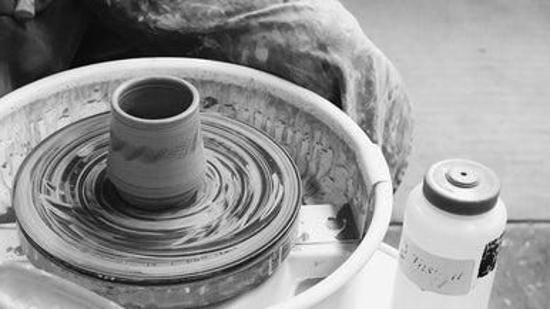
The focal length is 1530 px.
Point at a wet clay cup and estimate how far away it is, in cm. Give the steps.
Pixel: (156, 143)
Edge pixels: (154, 76), (157, 208)
Apparent span = √((157 - 154)² + (208 - 76)²) = 132 px
True span ≈ 12.1 cm
Depth = focal length · true span / apparent span = 1530 · 12.1 / 132 = 140.2 cm
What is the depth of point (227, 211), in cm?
143.5
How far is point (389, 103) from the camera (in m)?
1.594
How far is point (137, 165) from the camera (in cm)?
139.3
